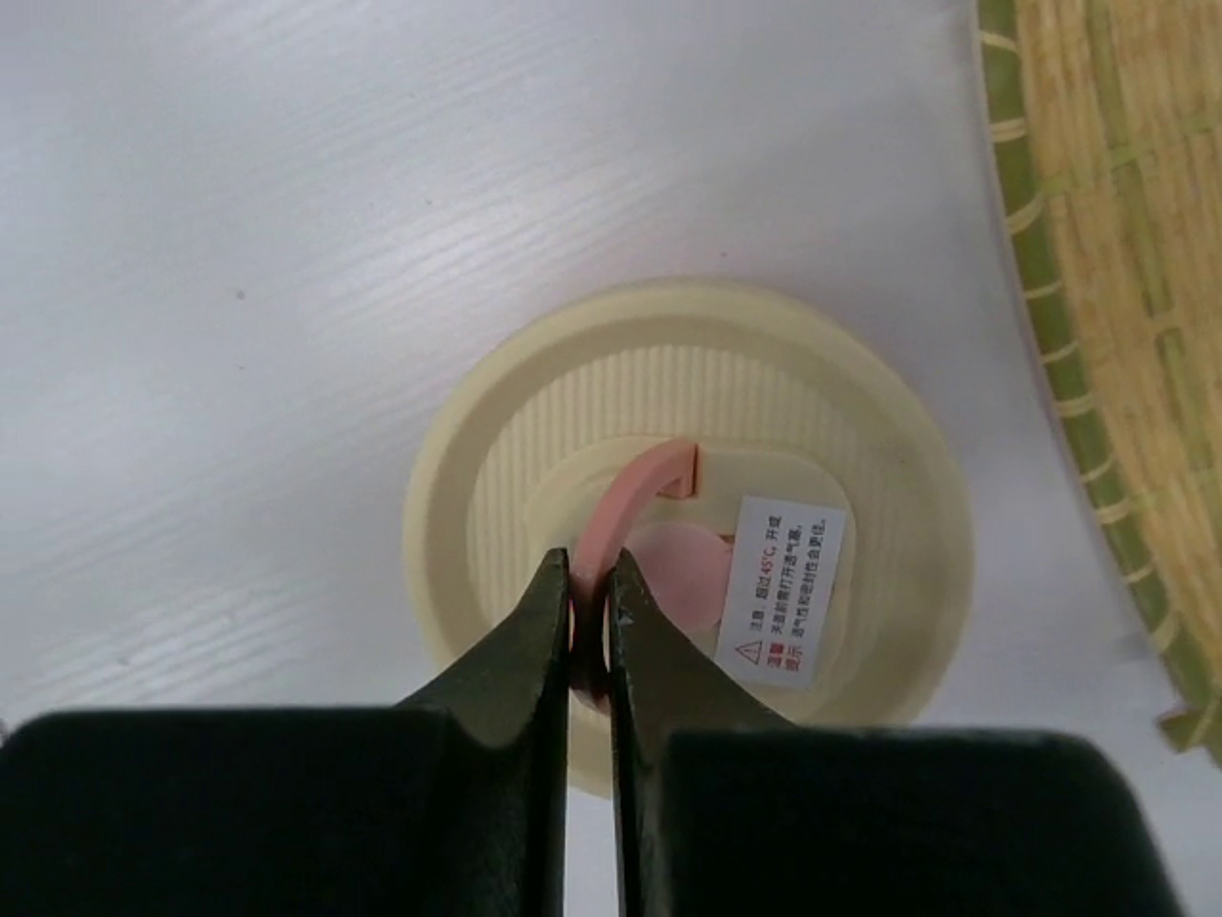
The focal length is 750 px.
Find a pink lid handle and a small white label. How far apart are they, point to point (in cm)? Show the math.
Pink lid handle: at (663, 469), depth ≈ 14.4 cm
Small white label: at (787, 543), depth ≈ 15.3 cm
Gap in the image plane ≈ 3.0 cm
Depth gap = 15.3 − 14.4 = 0.9 cm
Total distance = √(gap in the image plane² + depth gap²) = √(3.0² + 0.9²) = 3.1 cm
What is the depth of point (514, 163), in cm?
19.6
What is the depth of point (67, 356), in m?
0.23
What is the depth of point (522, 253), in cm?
20.2
